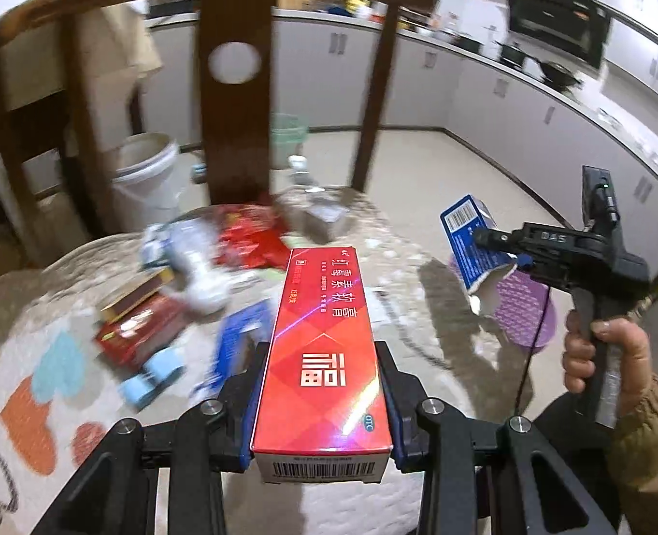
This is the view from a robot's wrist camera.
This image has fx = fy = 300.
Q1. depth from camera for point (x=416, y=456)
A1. About 6.3 cm.

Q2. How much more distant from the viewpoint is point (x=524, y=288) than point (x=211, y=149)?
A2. About 13.4 cm.

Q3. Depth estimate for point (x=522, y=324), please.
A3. About 44.2 cm.

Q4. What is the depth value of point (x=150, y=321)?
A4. About 23.8 cm.

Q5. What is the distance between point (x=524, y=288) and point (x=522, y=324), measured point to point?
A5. About 6.4 cm.

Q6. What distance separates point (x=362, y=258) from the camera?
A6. About 37.4 cm.

